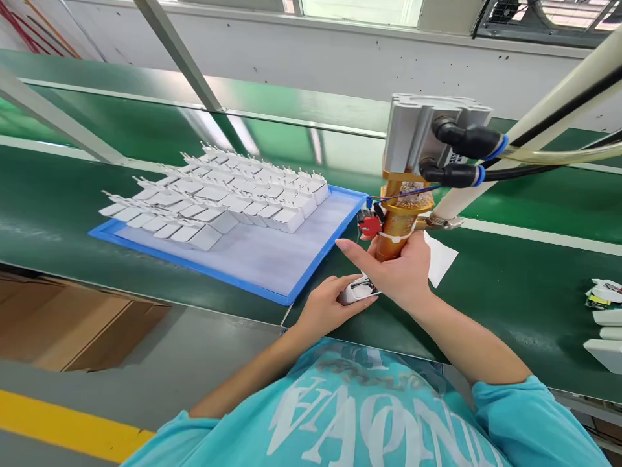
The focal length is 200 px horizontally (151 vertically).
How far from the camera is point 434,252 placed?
38.5 centimetres

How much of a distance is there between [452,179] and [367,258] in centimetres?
12.7

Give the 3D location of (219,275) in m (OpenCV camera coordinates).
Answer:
(-0.155, 0.100, 0.421)

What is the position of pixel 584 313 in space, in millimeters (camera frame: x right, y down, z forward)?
(504, 200, 258)

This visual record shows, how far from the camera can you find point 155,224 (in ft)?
1.545

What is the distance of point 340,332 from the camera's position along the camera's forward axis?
1.122 feet

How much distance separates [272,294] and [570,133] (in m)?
1.418

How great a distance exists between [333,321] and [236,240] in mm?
307

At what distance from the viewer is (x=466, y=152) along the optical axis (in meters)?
0.062

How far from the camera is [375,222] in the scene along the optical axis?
0.501 feet

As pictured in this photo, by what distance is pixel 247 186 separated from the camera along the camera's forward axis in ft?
1.649

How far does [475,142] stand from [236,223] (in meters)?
0.503

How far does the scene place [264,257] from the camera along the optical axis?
0.460 m

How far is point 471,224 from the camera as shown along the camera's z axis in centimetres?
38.0

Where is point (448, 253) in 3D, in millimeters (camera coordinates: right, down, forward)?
(292, 57, 377)

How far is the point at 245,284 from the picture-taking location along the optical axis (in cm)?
39.6
